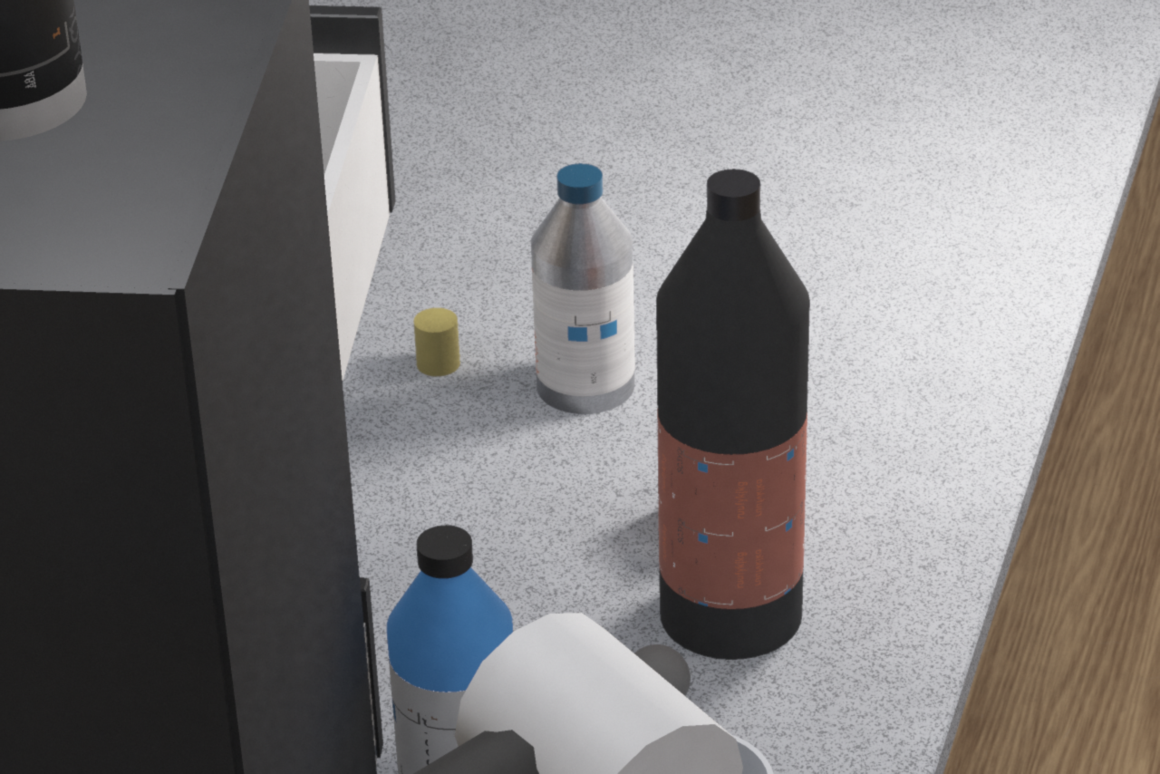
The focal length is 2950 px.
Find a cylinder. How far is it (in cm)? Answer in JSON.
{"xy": [437, 342], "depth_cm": 201.8}
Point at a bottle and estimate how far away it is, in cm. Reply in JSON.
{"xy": [439, 644], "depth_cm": 158.6}
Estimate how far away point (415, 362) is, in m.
2.049
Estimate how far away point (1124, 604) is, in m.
3.142
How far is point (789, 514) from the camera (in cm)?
173.9
